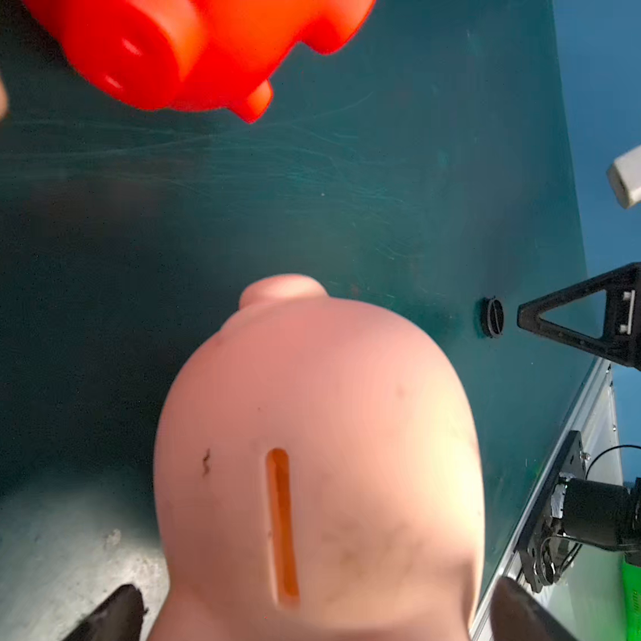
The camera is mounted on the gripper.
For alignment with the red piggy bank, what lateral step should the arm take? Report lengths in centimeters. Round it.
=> 3 cm left
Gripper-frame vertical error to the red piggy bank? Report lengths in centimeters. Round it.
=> 11 cm up
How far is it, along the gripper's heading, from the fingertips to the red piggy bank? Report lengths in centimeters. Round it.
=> about 5 cm
